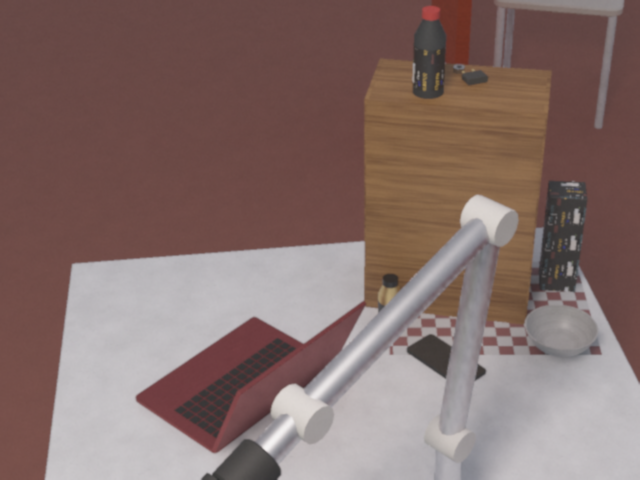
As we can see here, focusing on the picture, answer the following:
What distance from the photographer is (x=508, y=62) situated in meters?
4.473

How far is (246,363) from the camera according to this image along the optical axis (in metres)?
2.091

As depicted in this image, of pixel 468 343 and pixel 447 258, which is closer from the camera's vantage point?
pixel 447 258

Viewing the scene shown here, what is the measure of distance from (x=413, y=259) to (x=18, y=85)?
9.141 feet

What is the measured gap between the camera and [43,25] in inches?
196.02

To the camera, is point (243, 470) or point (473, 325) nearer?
point (243, 470)

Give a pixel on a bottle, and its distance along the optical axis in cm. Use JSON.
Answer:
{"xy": [429, 56], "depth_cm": 194.0}

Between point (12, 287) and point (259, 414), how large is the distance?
1.650 m

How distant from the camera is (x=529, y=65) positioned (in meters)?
4.553

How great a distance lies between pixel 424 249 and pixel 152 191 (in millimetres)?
1847

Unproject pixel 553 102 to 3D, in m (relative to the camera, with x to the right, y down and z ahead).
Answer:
(0.881, -0.519, 4.286)

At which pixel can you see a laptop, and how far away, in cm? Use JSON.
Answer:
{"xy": [234, 365], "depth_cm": 208.8}

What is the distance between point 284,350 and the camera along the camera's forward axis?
6.959 ft

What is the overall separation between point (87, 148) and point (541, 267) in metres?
2.241

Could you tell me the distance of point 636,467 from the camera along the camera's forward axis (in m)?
1.873

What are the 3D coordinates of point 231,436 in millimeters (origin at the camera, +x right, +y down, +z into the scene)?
(-149, 331, 1913)

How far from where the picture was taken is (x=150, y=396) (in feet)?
6.636

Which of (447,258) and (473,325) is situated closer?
(447,258)

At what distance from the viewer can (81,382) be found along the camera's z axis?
207.6 centimetres
